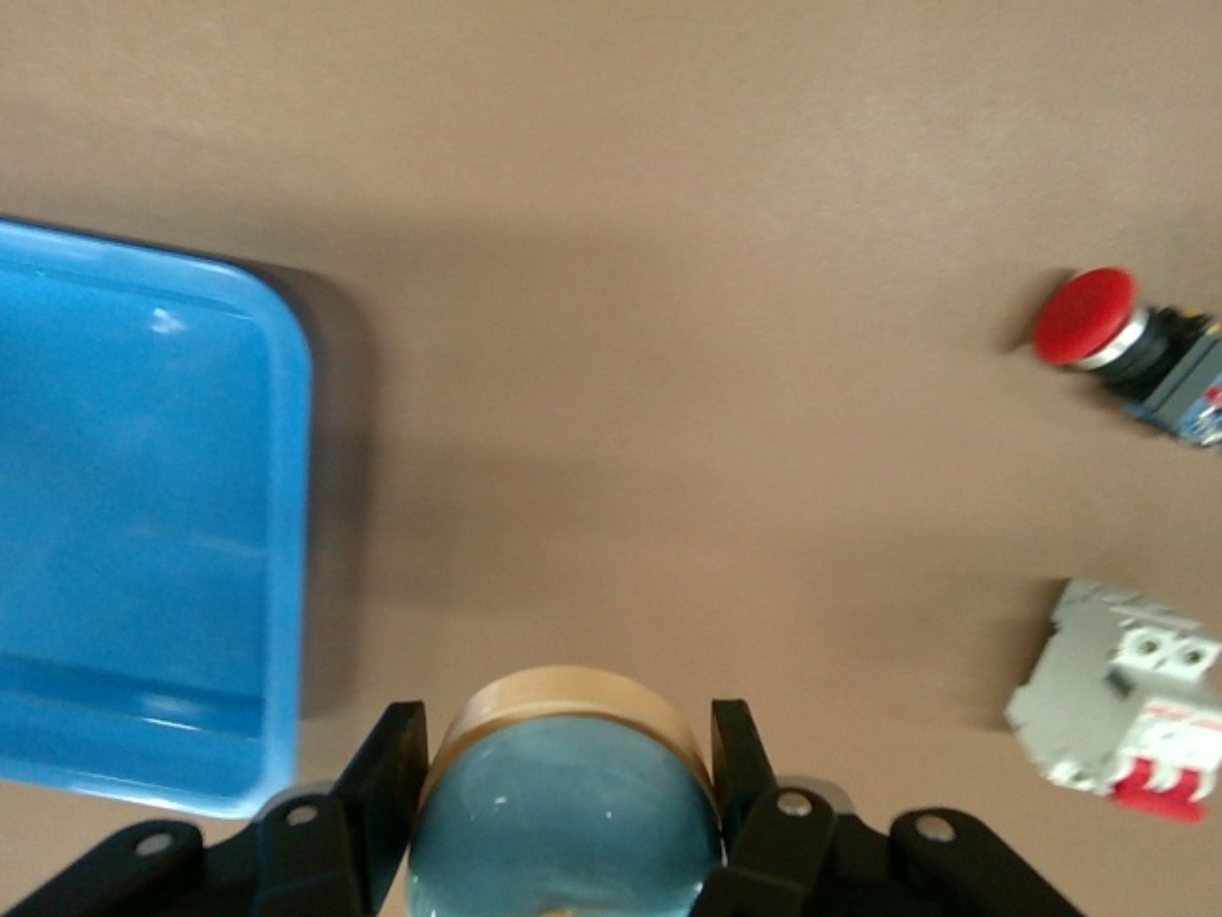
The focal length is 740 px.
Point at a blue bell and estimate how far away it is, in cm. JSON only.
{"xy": [569, 831], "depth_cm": 12.2}
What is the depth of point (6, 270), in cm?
29.9
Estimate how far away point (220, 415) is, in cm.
31.4
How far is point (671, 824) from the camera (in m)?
0.126
